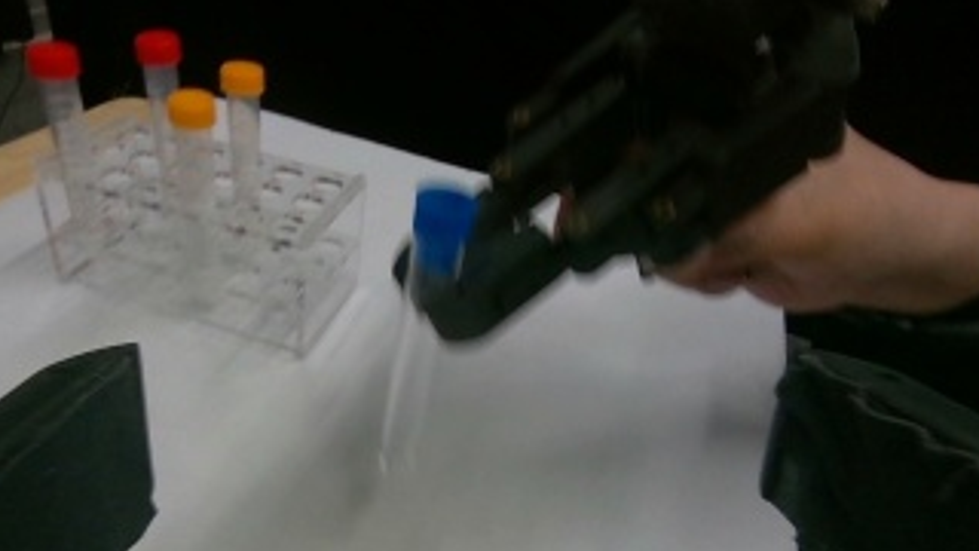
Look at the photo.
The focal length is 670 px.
- To grasp the blue cap @ (445, 203), what opening width is needed (millimetres)?
= 15
- Estimate the distance from the camera to the orange cap @ (240, 71). [millimetres]
= 332
- Check the length of the blue cap @ (445, 203). [millimetres]
= 25
